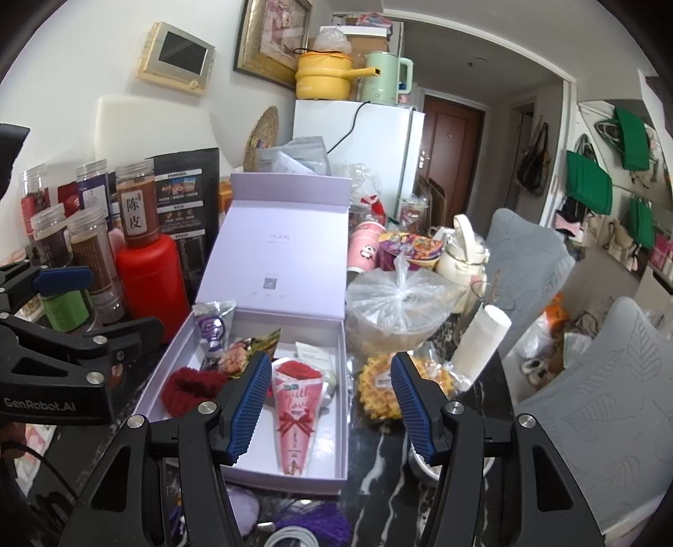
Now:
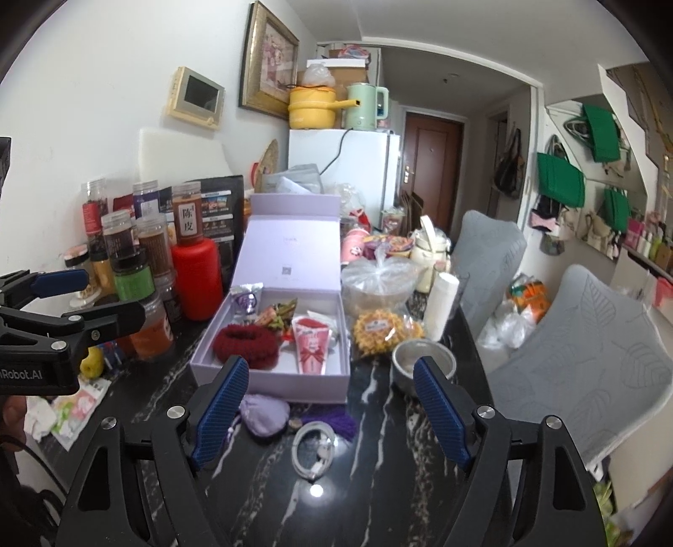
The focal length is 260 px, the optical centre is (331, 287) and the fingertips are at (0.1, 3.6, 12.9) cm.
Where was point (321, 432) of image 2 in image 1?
[301, 541]
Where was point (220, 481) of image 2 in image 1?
out of view
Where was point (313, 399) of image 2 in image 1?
[293, 489]
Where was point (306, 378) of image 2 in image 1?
[281, 477]
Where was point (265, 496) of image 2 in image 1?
out of view
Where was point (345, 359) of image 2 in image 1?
[343, 427]
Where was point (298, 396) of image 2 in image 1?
[272, 485]
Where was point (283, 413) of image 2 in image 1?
[249, 514]
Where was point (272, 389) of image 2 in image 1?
[235, 477]
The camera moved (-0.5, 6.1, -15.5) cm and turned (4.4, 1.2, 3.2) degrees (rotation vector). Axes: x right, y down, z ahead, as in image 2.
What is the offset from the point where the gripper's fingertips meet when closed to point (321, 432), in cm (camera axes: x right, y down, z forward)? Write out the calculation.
Match in image 1: (301, 541)
Lens distortion: too large to triangulate
Estimated depth: about 28.5 cm
Right of the camera: about -1.1 cm
Down from the camera: about 17.9 cm
Offset = (right, down, depth) - fingertips = (-1.1, 17.9, 28.5) - (0.1, 3.6, 12.9) = (-1.2, 14.3, 15.6) cm
Between the fingers? no
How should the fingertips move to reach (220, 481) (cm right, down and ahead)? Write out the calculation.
Match in image 1: out of view, so can't triangulate
Estimated depth: about 21.4 cm
Right of the camera: about -12.6 cm
Down from the camera: about 22.0 cm
Offset = (right, down, depth) - fingertips = (-12.6, 22.0, 21.4) - (0.1, 3.6, 12.9) = (-12.7, 18.4, 8.5) cm
Between the fingers? no
